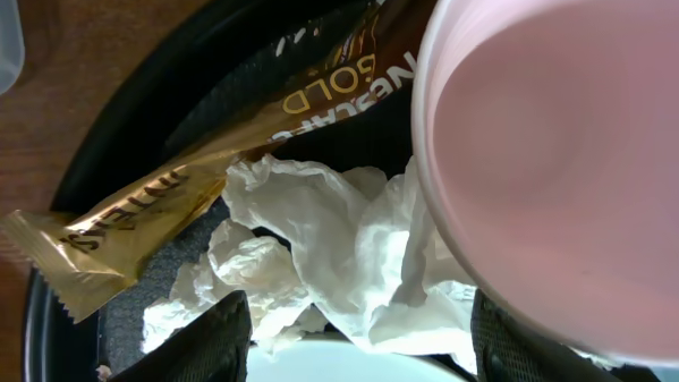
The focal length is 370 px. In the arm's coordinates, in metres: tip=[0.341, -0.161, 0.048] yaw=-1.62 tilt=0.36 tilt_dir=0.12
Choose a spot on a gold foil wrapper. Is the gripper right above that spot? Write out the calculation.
Gold foil wrapper: pixel (88, 251)
Going straight down, the gripper lands at: (364, 284)
Gap right in the image ≈ -0.088 m
Gap up in the image ≈ 0.008 m
Image right, in the arm's axes = (cos(yaw), sin(yaw)) = (cos(-1.62), sin(-1.62)) = (-0.049, -0.999)
Image up, in the arm's axes = (-sin(yaw), cos(yaw)) = (0.999, -0.049)
Move = gap right × image right + gap up × image up = -0.088 × (-0.049, -0.999) + 0.008 × (0.999, -0.049) = (0.012, 0.088) m
New position = tip + move = (0.341, -0.161) + (0.012, 0.088) = (0.353, -0.073) m
Distance to move = √(0.012² + 0.088²) = 0.089 m
Lined up (within 0.02 m)? 0.089 ≥ 0.02, so no
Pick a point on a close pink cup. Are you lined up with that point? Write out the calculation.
Close pink cup: pixel (570, 86)
Going straight down, the gripper lands at: (364, 284)
Gap right in the image ≈ 0.067 m
Gap up in the image ≈ 0.062 m
Image right, in the arm's axes = (cos(yaw), sin(yaw)) = (cos(-1.62), sin(-1.62)) = (-0.049, -0.999)
Image up, in the arm's axes = (-sin(yaw), cos(yaw)) = (0.999, -0.049)
Move = gap right × image right + gap up × image up = 0.067 × (-0.049, -0.999) + 0.062 × (0.999, -0.049) = (0.059, -0.070) m
New position = tip + move = (0.341, -0.161) + (0.059, -0.070) = (0.400, -0.231) m
Distance to move = √(0.059² + (-0.070)²) = 0.092 m
Lined up (within 0.02 m)? 0.092 ≥ 0.02, so no
